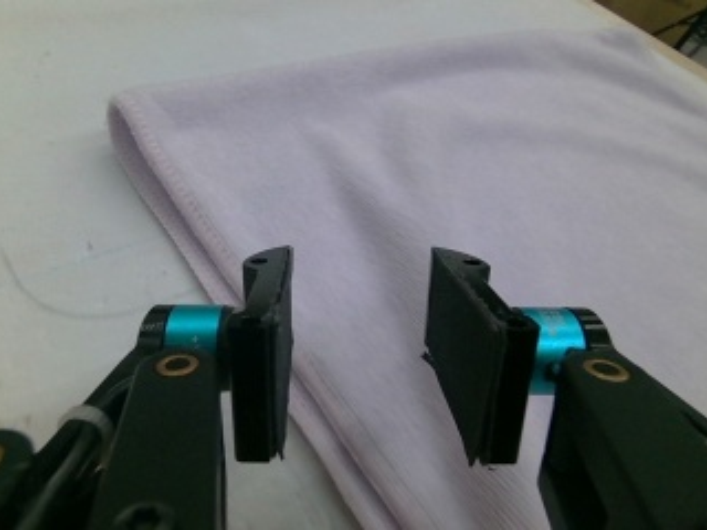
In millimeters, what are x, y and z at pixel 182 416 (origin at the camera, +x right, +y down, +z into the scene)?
(-21, 18, 57)

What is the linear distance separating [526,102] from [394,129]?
97mm

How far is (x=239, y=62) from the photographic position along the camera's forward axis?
9.07 inches

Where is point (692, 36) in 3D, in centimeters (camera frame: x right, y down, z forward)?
(153.1, -104.0, 229.9)

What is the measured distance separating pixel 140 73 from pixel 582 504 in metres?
0.220

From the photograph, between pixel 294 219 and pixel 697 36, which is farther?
pixel 697 36

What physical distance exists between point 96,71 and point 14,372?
0.459ft

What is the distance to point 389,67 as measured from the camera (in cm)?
24.4

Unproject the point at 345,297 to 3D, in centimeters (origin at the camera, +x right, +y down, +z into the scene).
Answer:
(-0.3, 1.0, 15.8)

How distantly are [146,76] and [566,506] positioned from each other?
0.217 meters

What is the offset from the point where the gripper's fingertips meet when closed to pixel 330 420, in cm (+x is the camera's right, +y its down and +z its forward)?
(-0.6, 2.9, -0.1)

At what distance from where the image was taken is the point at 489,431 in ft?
0.253

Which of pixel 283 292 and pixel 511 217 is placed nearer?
pixel 283 292

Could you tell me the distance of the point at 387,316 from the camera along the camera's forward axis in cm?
15.6

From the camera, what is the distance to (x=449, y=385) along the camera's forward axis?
94 millimetres

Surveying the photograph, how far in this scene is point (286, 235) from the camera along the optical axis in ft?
0.548

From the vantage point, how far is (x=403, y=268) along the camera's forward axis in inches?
6.77

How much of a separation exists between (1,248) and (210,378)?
112mm

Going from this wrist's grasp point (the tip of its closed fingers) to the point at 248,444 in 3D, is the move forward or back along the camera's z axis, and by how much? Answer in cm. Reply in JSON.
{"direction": "back", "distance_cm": 3.8}

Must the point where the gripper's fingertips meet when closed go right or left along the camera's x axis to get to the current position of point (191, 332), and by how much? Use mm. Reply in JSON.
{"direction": "left", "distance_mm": 26}

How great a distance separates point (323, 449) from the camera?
0.382 ft

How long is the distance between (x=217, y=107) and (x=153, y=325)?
0.447 feet

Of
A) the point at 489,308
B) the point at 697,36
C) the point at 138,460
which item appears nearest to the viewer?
the point at 138,460

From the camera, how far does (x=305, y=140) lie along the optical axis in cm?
19.8

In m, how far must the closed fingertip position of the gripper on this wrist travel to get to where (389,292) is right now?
0.052

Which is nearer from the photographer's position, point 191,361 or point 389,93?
point 191,361

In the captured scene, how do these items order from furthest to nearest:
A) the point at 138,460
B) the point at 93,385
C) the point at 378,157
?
the point at 378,157 → the point at 93,385 → the point at 138,460
